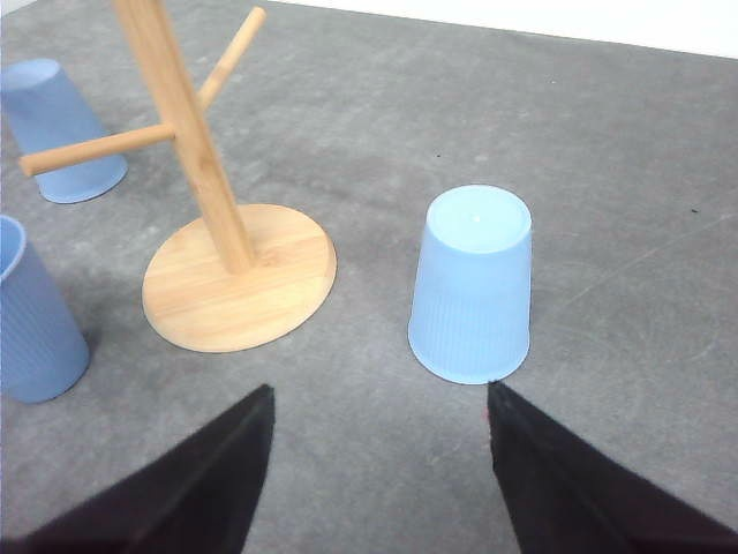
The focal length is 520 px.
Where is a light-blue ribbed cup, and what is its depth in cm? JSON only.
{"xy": [469, 320], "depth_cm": 30.0}
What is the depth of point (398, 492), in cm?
29.6
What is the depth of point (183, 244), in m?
0.425
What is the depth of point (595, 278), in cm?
39.1
